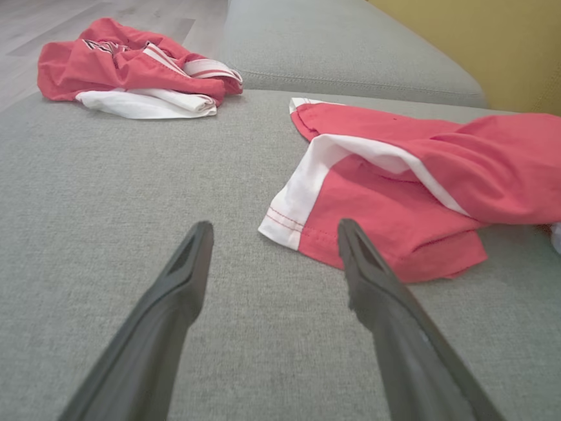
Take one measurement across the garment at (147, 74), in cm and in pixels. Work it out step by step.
Physical size ≈ 21.5 cm
Edge pixels: (42, 49), (229, 94)
Size in pixels = √((229 − 42)² + (94 − 49)²) = 192 px
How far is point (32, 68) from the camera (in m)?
1.295
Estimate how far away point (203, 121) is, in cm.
32.2
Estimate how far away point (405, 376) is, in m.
0.063
